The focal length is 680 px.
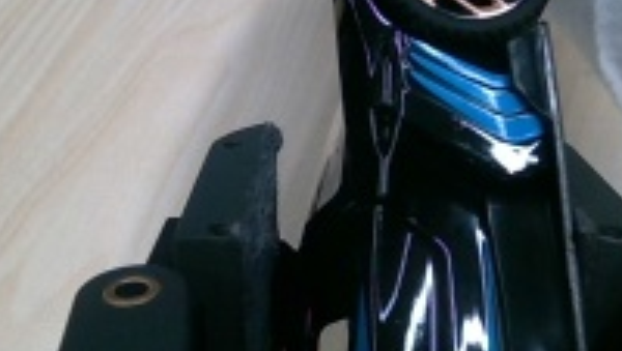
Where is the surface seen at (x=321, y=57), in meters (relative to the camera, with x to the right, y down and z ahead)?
(0.004, -0.038, 0.215)

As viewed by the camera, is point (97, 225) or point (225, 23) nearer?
point (97, 225)

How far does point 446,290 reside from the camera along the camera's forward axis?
0.244ft

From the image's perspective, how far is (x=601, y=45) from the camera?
13.7 centimetres

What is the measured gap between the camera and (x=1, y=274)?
193 millimetres

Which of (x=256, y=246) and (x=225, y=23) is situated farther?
(x=225, y=23)

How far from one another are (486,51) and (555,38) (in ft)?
0.442

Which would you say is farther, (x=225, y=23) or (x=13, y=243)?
(x=225, y=23)

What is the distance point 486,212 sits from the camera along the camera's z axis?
0.253ft

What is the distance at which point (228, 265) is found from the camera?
73 millimetres

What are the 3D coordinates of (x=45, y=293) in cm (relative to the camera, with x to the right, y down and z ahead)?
(-7.3, 3.2, 18.8)

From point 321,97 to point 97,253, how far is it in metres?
0.079

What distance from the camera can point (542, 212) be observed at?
76 millimetres

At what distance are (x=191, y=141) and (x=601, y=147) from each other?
11.9 centimetres

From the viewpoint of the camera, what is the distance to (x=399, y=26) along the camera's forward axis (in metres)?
0.085

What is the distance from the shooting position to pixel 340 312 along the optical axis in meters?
0.081

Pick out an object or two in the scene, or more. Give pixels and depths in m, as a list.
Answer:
- black toy car [446,228]: 0.077 m
